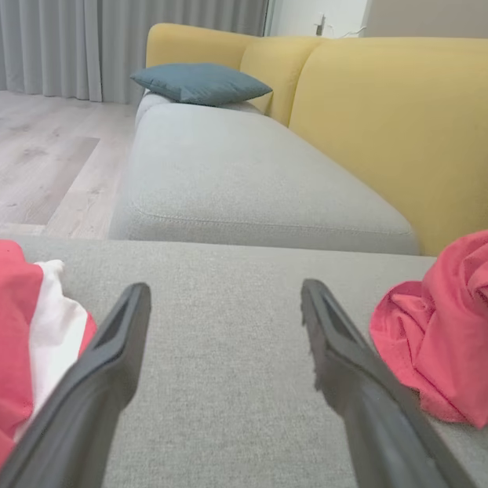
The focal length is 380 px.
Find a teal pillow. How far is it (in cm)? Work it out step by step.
Location: (197, 83)
Opposite edges: (140, 84), (264, 84)
Size in pixels = 264 - 140 = 124 px
Actual size ≈ 56.4 cm
Distance = focal length · actual size / size in pixels = 380 · 56.4 / 124 = 172.8 cm
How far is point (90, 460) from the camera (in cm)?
6.3
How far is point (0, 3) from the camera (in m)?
2.979
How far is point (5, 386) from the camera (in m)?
0.209
